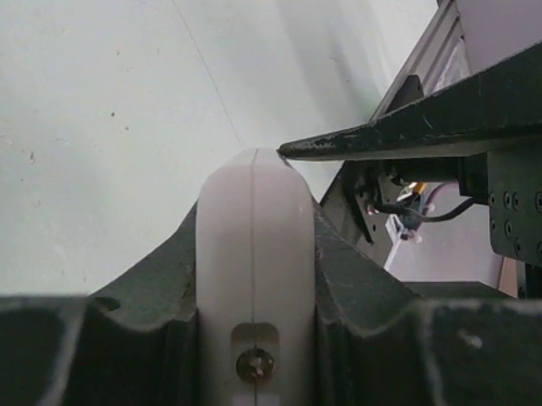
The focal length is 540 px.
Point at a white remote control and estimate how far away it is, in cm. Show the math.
Pixel: (254, 262)
Edge pixels: (196, 292), (314, 292)
Size in pixels = 314 - 196 = 118 px
Physical size ≈ 1.7 cm
Distance from the camera = focal length * physical size / size in pixels = 540 * 1.7 / 118 = 7.8 cm
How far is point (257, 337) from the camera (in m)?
0.072
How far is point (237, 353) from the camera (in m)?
0.072
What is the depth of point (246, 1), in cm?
37.0
